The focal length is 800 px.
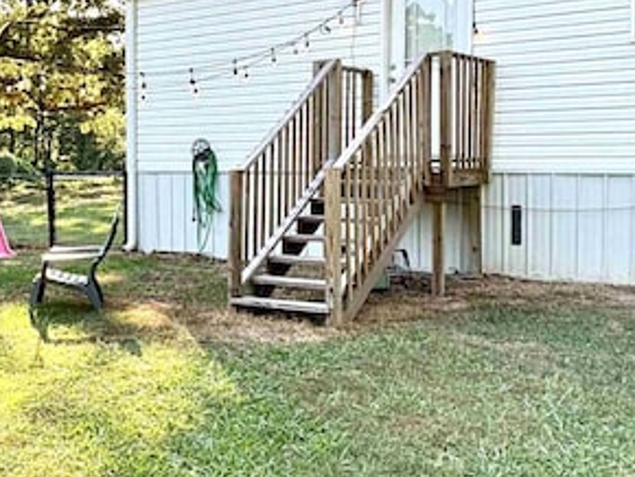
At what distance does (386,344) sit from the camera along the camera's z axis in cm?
567

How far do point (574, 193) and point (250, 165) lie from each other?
3.23m

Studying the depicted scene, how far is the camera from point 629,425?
4.18 meters

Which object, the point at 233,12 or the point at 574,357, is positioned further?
the point at 233,12

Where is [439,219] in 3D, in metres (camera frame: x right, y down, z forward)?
(1.09, -0.18, 7.68)

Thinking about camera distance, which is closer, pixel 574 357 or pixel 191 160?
pixel 574 357

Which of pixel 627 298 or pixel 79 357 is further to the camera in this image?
pixel 627 298

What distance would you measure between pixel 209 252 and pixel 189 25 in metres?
2.87

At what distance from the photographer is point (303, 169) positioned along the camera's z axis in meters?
7.42

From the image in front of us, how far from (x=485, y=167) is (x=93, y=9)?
43.7 ft

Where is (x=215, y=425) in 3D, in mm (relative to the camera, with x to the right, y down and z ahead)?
(-509, 920, 3966)

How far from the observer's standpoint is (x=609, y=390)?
188 inches

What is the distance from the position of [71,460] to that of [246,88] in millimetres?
6642

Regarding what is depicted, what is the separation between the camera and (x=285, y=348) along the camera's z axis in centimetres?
551

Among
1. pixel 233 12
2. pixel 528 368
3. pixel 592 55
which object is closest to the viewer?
pixel 528 368

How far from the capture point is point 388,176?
678 cm

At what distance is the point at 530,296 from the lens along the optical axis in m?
7.49

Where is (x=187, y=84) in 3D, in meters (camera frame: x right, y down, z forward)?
(-1.64, -1.95, 9.89)

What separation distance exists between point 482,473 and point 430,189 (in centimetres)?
428

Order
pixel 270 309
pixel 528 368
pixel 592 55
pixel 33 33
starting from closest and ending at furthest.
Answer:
pixel 528 368, pixel 270 309, pixel 592 55, pixel 33 33

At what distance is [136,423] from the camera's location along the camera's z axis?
395 centimetres

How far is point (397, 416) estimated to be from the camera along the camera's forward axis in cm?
419

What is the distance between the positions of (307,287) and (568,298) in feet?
7.93
